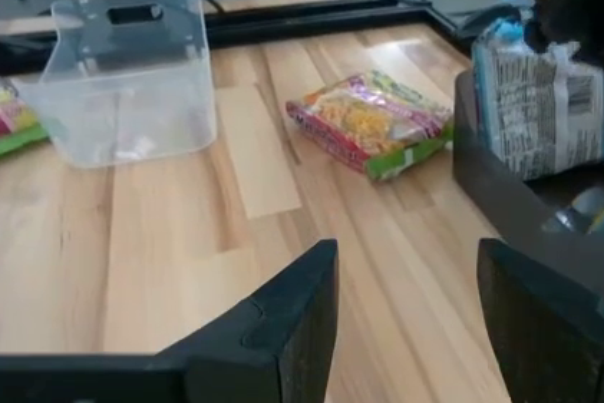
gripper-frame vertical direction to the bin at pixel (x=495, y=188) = down
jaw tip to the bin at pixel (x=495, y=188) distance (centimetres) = 22.7
